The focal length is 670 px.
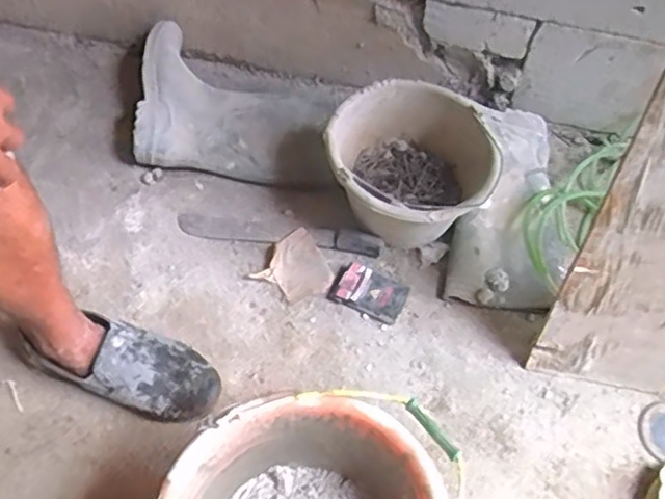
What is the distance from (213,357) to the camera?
3.083ft

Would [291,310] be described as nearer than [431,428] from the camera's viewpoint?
No

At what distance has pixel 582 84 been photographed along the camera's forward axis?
109.9 centimetres

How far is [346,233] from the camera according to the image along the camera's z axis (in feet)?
3.388

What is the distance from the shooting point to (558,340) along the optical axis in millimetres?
876

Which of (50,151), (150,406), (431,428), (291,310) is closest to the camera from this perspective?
(431,428)

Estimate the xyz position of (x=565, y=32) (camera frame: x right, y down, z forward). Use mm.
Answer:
(362, -336, 1025)

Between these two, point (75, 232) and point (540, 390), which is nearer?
point (540, 390)

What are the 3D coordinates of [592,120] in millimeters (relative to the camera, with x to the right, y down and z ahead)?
(452, -225, 1145)

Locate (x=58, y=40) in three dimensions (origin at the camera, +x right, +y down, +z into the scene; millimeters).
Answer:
(-509, -390, 1270)

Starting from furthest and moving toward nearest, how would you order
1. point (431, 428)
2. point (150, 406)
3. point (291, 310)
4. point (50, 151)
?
1. point (50, 151)
2. point (291, 310)
3. point (150, 406)
4. point (431, 428)

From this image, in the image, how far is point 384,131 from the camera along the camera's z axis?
106.1 cm

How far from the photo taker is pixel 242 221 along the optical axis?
1.067 meters

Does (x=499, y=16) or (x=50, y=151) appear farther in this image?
(x=50, y=151)

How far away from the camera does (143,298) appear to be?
3.236 ft

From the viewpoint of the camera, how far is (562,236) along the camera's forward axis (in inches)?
40.31

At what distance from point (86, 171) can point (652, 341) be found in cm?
89.0

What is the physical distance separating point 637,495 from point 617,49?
64.6 centimetres

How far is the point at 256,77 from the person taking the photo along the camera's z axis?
4.088 feet

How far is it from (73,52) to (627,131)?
3.309 feet

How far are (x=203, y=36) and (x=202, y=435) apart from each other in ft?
2.591

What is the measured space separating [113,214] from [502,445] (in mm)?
675

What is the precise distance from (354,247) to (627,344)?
0.410 metres
